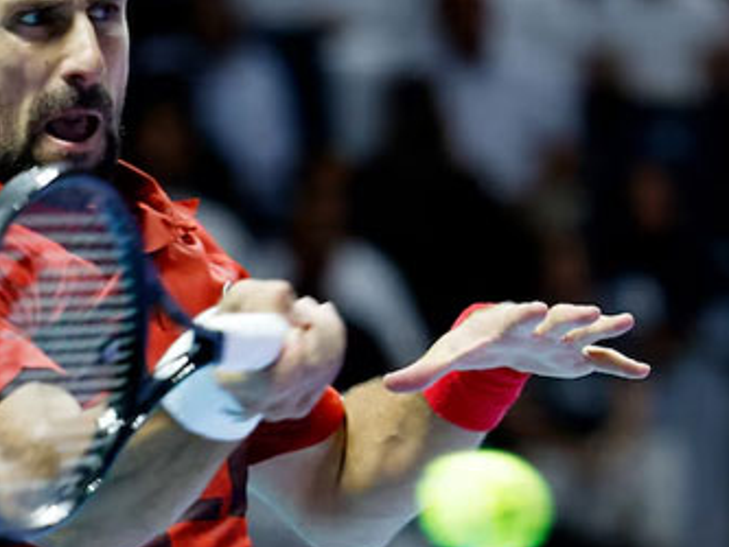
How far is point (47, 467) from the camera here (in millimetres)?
5174

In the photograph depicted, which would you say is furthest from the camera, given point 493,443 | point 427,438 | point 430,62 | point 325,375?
point 430,62

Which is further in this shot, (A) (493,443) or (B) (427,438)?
(A) (493,443)

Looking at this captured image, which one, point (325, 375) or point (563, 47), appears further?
point (563, 47)

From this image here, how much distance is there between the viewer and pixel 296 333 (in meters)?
5.23

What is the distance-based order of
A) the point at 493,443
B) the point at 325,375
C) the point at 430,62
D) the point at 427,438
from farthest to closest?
1. the point at 430,62
2. the point at 493,443
3. the point at 427,438
4. the point at 325,375

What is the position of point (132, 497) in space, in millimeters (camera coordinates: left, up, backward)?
(265, -256, -5301)

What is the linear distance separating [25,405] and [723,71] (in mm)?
13556

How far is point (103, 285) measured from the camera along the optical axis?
5.59 m

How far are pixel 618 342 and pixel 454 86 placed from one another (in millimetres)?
3960

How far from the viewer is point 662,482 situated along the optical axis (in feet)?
47.6

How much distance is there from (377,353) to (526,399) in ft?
2.30

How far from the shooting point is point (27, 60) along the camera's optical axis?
19.2 feet

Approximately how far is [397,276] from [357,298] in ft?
3.91

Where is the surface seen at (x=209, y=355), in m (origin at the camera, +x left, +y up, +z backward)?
(0.18, -0.09, -5.27)

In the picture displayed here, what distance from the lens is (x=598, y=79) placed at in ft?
59.2

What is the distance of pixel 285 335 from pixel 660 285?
11.7 meters

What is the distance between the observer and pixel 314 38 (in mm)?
17794

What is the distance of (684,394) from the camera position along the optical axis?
14430 millimetres

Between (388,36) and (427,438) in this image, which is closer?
(427,438)

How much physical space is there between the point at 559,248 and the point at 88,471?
10.9m

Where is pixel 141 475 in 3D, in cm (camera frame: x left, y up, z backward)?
(26, -23, -531)

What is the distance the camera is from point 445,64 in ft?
58.8
